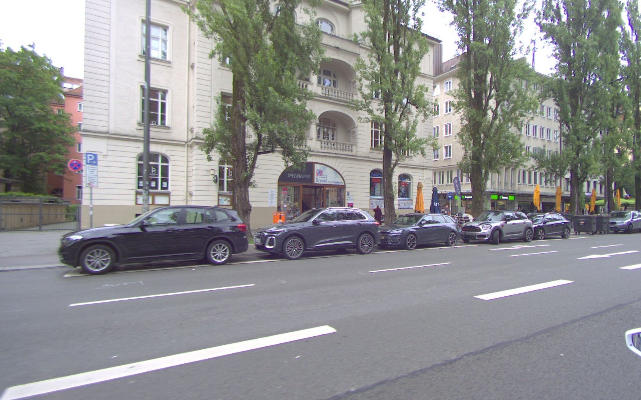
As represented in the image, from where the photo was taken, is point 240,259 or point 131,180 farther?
point 131,180

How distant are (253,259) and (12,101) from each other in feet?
161

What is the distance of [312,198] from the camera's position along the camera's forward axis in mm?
25908

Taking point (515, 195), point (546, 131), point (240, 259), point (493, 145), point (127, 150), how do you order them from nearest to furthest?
point (240, 259) → point (127, 150) → point (493, 145) → point (515, 195) → point (546, 131)

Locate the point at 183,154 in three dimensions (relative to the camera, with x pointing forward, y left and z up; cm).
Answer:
(2115, 897, 296)

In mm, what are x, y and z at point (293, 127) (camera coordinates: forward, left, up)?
(14803, 1342, 3236)

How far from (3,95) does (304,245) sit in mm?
50032

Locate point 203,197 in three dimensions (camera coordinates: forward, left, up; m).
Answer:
(20.51, 7.46, 0.30)

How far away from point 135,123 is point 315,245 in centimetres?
1550

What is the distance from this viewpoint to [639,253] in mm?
10917

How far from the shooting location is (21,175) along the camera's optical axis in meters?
46.5

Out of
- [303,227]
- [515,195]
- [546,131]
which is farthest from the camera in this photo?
[546,131]

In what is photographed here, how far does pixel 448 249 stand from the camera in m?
12.3

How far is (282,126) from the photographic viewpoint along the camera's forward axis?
551 inches

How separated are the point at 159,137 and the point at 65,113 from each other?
139 ft

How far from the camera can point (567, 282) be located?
6540 millimetres

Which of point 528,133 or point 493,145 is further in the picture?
point 528,133

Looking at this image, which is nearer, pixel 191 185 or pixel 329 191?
pixel 191 185

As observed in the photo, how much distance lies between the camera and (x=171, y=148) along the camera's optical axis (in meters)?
20.9

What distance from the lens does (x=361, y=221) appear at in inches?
462

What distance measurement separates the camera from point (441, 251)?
1156cm

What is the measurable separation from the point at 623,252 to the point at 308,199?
20.4 meters

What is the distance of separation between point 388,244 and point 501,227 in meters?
6.03
